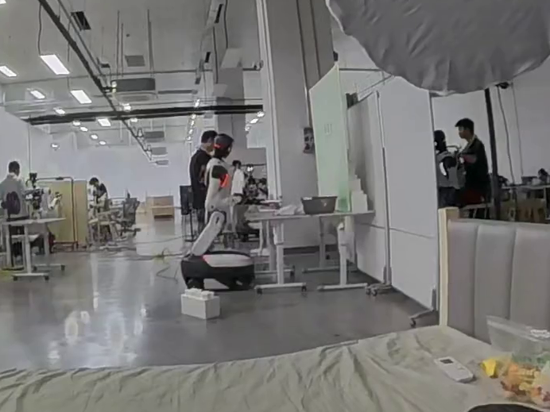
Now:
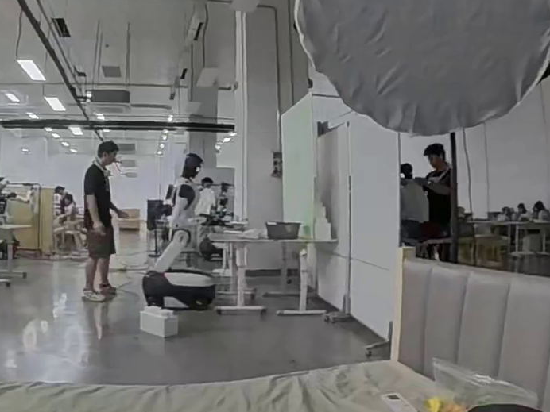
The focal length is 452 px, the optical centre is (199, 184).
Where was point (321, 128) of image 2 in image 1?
[350, 100]
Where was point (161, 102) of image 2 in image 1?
[187, 87]
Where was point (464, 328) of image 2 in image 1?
[515, 285]
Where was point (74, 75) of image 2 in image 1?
[98, 67]
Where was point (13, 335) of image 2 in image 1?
[55, 327]
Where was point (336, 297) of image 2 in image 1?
[376, 269]
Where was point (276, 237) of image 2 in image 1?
[312, 213]
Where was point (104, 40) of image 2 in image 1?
[125, 30]
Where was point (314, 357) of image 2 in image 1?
[359, 329]
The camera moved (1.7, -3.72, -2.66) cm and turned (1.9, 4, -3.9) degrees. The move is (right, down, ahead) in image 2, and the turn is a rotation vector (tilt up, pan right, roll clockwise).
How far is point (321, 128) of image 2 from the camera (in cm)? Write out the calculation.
Same point in image 1: (350, 100)
Lens distortion: too large to triangulate
Depth ≈ 470.1 cm
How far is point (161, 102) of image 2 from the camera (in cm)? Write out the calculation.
Same point in image 1: (187, 87)
Lens distortion: small
Corrected for the turn = (187, 87) rotated by (-1.9, -4, 3.9) degrees = (162, 101)
Shift in x = 162 - 161 = 1 px, too small to triangulate
Depth ≈ 811.9 cm
